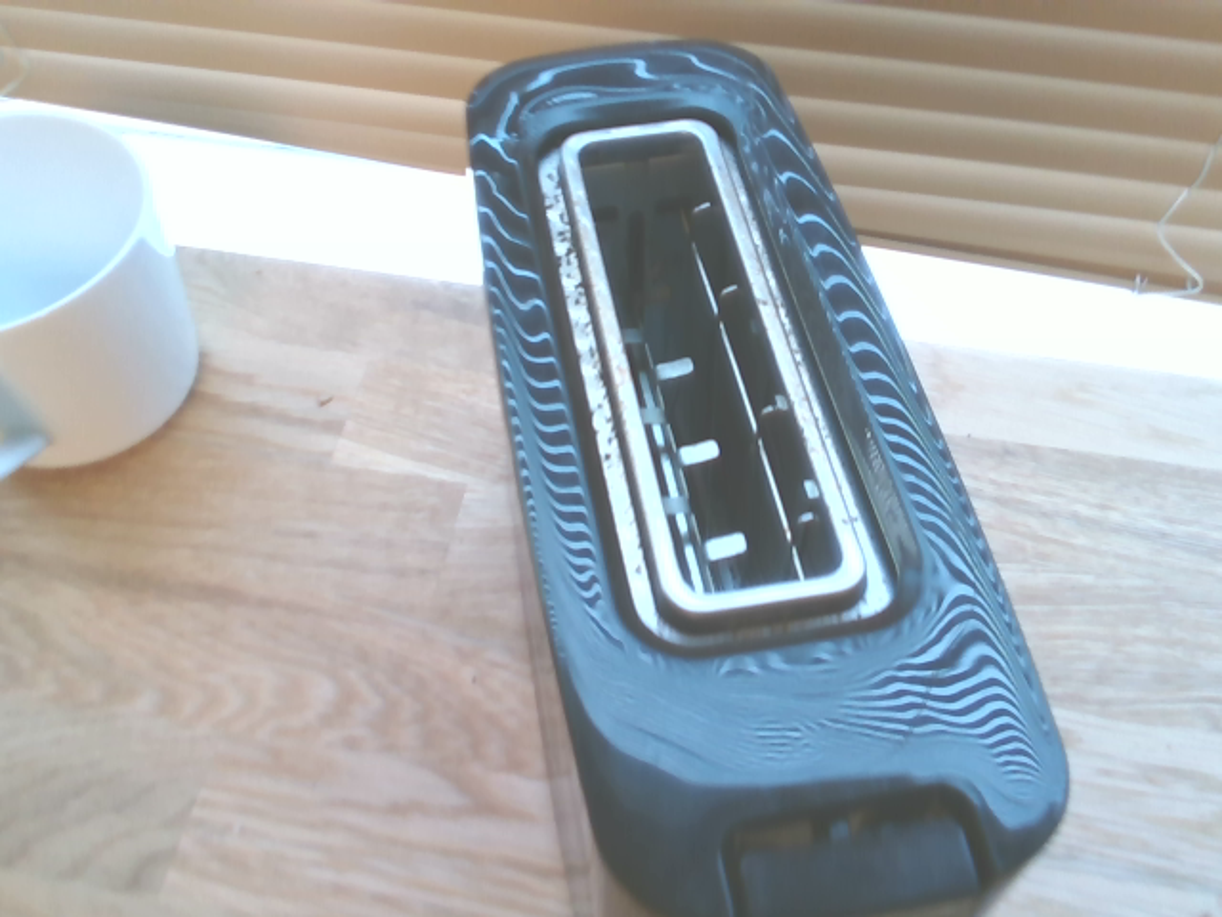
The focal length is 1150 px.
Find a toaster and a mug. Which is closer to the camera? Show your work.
Toaster: at (764, 631), depth ~ 21.0 cm
Mug: at (77, 308), depth ~ 37.1 cm
Depths: 21.0 < 37.1
Answer: toaster
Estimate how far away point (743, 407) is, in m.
0.269
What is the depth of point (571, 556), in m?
0.219
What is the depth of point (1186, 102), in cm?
45.9
